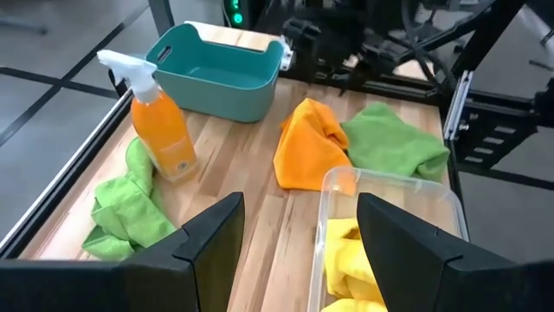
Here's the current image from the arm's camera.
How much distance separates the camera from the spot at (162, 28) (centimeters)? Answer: 174.0 cm.
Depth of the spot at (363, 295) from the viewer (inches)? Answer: 15.4 in.
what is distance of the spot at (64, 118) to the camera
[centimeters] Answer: 177.2 cm.
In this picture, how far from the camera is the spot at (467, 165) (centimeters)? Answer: 84.0 cm.
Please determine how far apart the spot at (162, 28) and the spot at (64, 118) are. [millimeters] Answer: 850 mm.
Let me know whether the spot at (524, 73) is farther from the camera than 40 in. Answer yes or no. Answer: Yes.
